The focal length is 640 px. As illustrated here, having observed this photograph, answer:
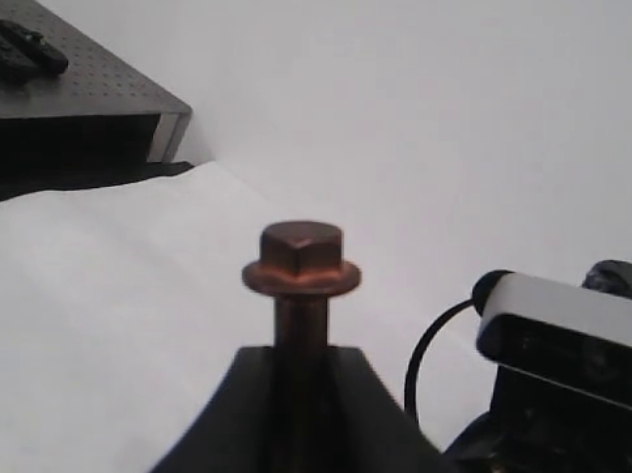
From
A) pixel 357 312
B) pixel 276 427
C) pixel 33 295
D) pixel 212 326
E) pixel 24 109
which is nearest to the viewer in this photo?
pixel 276 427

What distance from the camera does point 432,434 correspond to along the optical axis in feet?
1.95

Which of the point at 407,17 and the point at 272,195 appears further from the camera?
the point at 272,195

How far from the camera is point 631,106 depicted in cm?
64.9

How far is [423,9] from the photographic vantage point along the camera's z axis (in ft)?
2.35

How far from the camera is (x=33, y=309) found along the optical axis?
48.0cm

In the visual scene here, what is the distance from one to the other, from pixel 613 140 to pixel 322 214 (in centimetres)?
34.2

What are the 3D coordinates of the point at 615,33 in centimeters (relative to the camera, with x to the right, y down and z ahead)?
(29.2, -19.9, 64.1)

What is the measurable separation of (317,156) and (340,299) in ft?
0.64

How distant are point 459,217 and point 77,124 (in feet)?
1.44

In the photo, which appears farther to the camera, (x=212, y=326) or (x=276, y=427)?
(x=212, y=326)

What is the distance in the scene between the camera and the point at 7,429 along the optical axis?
385 millimetres

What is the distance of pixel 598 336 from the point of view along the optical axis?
0.19 metres

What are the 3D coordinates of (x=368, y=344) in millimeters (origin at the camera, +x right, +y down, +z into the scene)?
(54, 112, 675)

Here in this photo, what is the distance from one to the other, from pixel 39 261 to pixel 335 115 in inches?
15.84

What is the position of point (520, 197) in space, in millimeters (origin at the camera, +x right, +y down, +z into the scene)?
(223, -43, 717)

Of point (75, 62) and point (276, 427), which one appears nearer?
point (276, 427)

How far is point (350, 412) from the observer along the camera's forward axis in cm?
9.2

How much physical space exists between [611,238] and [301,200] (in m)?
0.36

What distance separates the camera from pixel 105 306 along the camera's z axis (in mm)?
524

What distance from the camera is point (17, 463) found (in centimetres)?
37.0

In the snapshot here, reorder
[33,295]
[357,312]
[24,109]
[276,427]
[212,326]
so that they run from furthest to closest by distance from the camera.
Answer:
1. [357,312]
2. [24,109]
3. [212,326]
4. [33,295]
5. [276,427]

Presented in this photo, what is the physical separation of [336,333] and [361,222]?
191 millimetres
